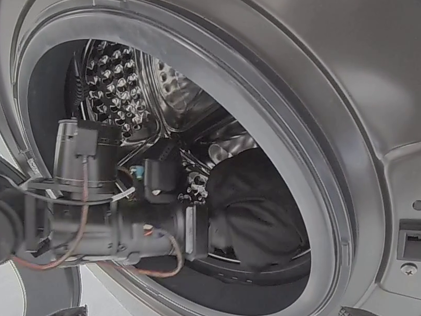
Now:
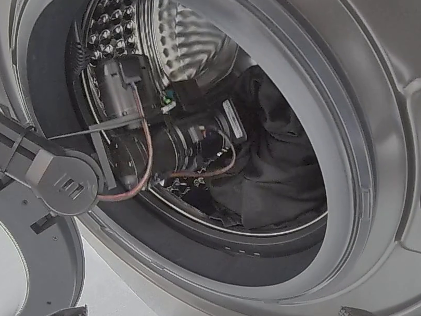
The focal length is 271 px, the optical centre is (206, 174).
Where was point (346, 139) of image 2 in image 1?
[327, 197]
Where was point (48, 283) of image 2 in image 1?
[44, 302]
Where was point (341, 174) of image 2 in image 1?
[323, 226]
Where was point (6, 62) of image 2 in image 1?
[7, 94]
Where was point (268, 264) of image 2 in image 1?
[259, 293]
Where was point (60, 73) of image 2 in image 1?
[60, 105]
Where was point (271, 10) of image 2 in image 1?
[258, 81]
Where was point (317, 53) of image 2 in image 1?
[300, 122]
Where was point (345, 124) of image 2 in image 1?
[325, 184]
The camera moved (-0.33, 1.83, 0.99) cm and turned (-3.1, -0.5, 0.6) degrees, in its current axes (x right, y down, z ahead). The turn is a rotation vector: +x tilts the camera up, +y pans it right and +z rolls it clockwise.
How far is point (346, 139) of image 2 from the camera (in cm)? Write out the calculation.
Match in image 1: (327, 197)
Lens distortion: too large to triangulate
Estimated depth ~ 10.6 cm
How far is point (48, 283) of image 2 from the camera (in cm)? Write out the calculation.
Match in image 1: (44, 302)
Lens distortion: too large to triangulate
Estimated depth ~ 35.0 cm
